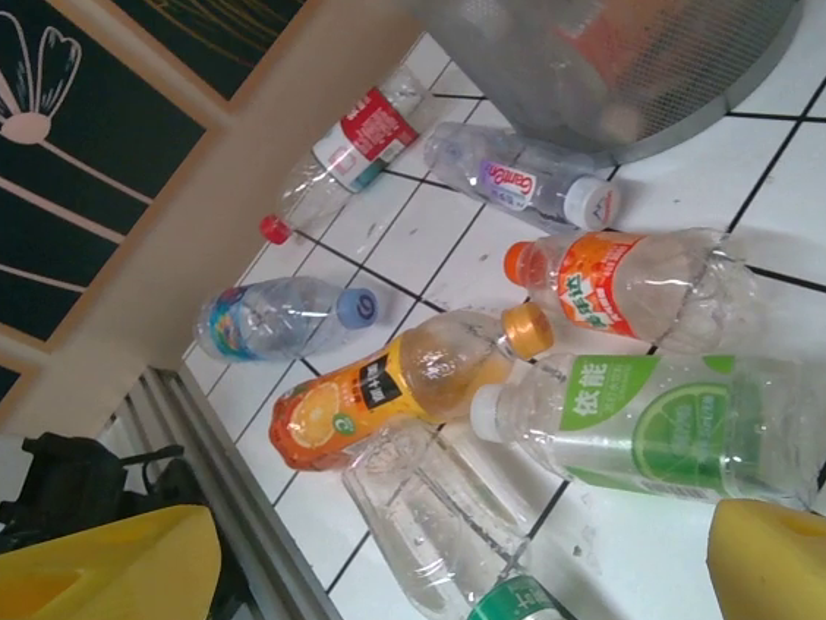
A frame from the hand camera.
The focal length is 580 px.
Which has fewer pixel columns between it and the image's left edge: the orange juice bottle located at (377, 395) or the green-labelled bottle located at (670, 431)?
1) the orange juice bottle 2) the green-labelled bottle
1

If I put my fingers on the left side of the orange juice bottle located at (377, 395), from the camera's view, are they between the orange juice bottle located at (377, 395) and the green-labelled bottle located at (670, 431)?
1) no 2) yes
1

